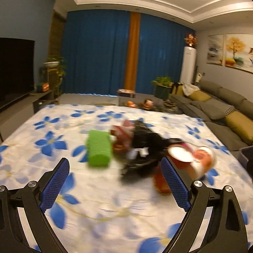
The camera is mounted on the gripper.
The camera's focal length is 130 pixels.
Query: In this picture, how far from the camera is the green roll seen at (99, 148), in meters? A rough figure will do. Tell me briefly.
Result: 0.26m, roughly.
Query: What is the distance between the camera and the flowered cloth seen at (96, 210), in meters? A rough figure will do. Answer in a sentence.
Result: The camera is 0.16m from the flowered cloth seen at (96, 210).
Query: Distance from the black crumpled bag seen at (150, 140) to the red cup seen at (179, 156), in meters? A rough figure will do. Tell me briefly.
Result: Estimated: 0.08m.
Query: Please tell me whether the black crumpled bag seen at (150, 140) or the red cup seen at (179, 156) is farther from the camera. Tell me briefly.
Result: The black crumpled bag, by depth.
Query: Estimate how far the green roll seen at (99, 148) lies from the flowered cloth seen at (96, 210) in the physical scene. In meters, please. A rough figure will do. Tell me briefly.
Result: Looks like 0.13m.
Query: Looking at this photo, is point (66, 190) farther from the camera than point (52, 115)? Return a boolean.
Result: False
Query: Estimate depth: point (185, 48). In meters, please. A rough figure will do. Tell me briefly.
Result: 2.48m.
